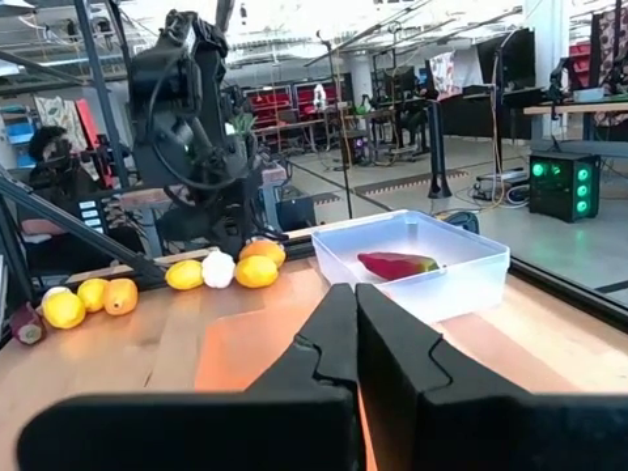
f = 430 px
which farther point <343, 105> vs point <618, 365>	point <343, 105>
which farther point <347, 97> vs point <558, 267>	point <347, 97>
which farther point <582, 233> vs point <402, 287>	point <582, 233>
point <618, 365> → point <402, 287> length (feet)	0.7
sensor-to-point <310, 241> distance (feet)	2.7
